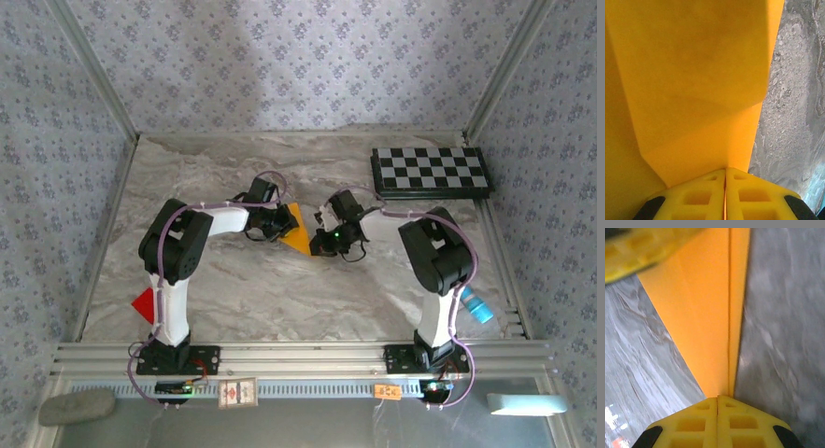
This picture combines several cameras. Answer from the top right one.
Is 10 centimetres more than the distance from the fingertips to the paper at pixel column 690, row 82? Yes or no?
Yes.
